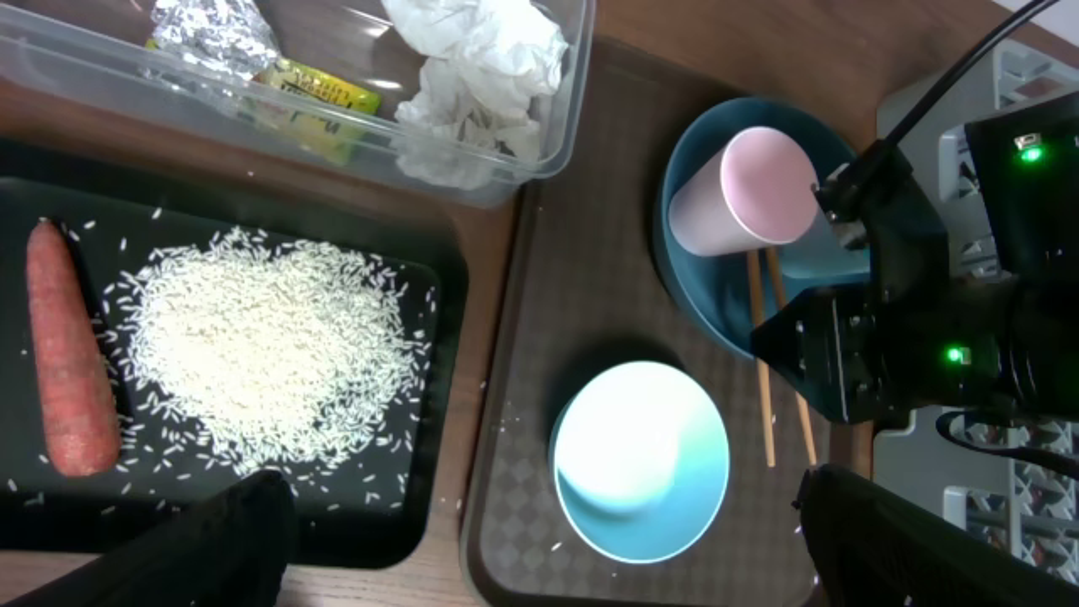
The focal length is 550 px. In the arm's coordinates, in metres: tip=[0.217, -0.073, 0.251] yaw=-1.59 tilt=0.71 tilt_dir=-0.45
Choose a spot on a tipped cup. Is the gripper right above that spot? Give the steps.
Tipped cup: at (742, 188)
Where the gripper would land: (398, 426)
Offset right in the picture ≈ 0.191 m
Offset up in the picture ≈ 0.147 m
Picture right, in the arm's axes = (cos(yaw), sin(yaw)) = (cos(-1.59), sin(-1.59)) = (-0.019, -1.000)
Picture up, in the arm's axes = (-sin(yaw), cos(yaw)) = (1.000, -0.019)
Move = offset right × picture right + offset up × picture up = 0.191 × (-0.019, -1.000) + 0.147 × (1.000, -0.019) = (0.143, -0.194) m
Goal = tip + move = (0.217, -0.073) + (0.143, -0.194) = (0.360, -0.267) m
Length of the move = √(0.143² + (-0.194)²) = 0.241 m
Lined up (within 0.02 m)? 0.241 ≥ 0.02, so no
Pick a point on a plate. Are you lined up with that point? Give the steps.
Plate: at (700, 279)
Where the gripper would land: (398, 426)
Offset right in the picture ≈ 0.214 m
Offset up in the picture ≈ 0.107 m
Picture right, in the arm's axes = (cos(yaw), sin(yaw)) = (cos(-1.59), sin(-1.59)) = (-0.019, -1.000)
Picture up, in the arm's axes = (-sin(yaw), cos(yaw)) = (1.000, -0.019)
Move = offset right × picture right + offset up × picture up = 0.214 × (-0.019, -1.000) + 0.107 × (1.000, -0.019) = (0.103, -0.216) m
Goal = tip + move = (0.217, -0.073) + (0.103, -0.216) = (0.320, -0.289) m
Length of the move = √(0.103² + (-0.216)²) = 0.239 m
Lined up (within 0.02 m)? 0.239 ≥ 0.02, so no
